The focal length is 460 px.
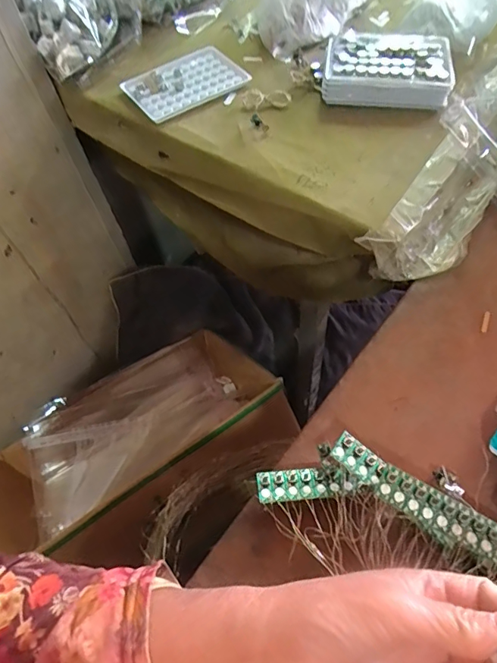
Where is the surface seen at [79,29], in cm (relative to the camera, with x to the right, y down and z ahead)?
(-20.0, -35.7, 54.2)

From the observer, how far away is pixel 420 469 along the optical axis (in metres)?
0.334

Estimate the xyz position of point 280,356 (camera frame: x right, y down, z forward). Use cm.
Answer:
(5.9, 4.5, 84.4)

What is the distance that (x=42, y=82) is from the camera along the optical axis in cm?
56.1

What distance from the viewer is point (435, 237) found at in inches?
17.33

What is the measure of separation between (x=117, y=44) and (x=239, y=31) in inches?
6.35

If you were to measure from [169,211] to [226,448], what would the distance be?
344mm

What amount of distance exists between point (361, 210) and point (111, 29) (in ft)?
1.317

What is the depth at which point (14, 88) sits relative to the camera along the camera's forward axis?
1.789 ft

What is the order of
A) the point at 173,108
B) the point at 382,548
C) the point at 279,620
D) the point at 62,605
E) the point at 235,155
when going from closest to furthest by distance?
1. the point at 279,620
2. the point at 62,605
3. the point at 382,548
4. the point at 235,155
5. the point at 173,108

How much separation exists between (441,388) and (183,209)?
0.404 metres

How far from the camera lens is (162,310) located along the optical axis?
841 millimetres

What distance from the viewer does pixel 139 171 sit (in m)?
0.650

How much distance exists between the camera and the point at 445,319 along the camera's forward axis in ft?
1.296

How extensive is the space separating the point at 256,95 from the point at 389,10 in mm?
271

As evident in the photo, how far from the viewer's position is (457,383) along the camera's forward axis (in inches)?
14.35

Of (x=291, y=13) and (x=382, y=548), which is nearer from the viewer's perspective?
(x=382, y=548)

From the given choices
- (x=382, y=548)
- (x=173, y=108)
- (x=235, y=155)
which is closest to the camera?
(x=382, y=548)

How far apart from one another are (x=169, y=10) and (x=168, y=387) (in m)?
0.594

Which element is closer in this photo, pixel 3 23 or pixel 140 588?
pixel 140 588

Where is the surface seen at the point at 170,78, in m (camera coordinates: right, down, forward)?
(-0.093, -0.300, 0.542)

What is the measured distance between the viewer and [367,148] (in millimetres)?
462

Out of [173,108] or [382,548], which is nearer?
[382,548]
